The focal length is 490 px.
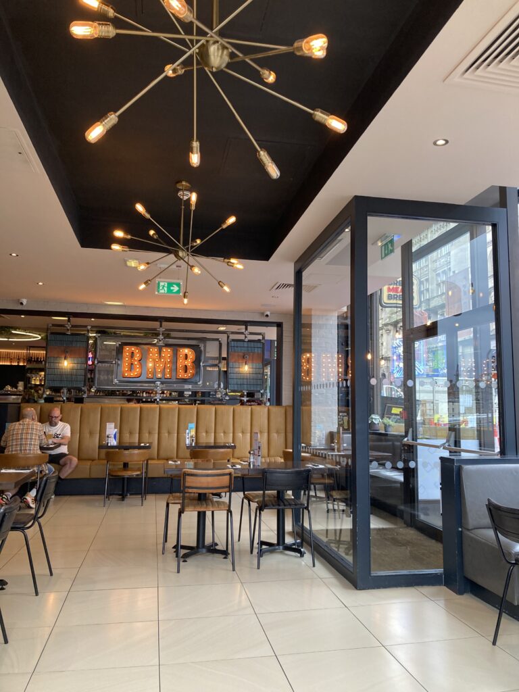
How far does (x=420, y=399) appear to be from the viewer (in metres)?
4.95

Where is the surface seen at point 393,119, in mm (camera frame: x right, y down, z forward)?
(849, -1435, 3125)

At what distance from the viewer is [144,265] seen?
17.2 ft

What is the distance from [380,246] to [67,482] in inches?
238

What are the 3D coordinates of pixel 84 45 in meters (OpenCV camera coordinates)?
(-1.09, -1.87, 3.08)

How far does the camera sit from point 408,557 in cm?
429

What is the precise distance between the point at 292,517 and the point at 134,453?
249 cm

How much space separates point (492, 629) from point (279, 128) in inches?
154

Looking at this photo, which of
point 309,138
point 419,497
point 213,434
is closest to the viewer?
point 309,138

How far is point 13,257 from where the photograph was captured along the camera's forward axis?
21.2ft

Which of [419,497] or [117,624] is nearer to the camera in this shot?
[117,624]

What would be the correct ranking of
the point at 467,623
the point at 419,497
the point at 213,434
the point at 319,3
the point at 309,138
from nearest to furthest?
the point at 319,3 → the point at 467,623 → the point at 309,138 → the point at 419,497 → the point at 213,434

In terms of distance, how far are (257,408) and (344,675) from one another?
6.41 metres

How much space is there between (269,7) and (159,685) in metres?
3.68

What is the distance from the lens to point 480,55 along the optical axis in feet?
8.35

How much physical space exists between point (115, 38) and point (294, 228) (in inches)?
101

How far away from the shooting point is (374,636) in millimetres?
3062

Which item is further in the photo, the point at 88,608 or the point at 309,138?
the point at 309,138

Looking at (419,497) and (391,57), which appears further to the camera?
(419,497)

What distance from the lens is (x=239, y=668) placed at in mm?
2674

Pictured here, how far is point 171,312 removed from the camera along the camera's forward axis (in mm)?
9930

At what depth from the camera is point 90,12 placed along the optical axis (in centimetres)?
283

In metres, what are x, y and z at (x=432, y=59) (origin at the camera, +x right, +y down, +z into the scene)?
(0.91, -1.50, 2.59)
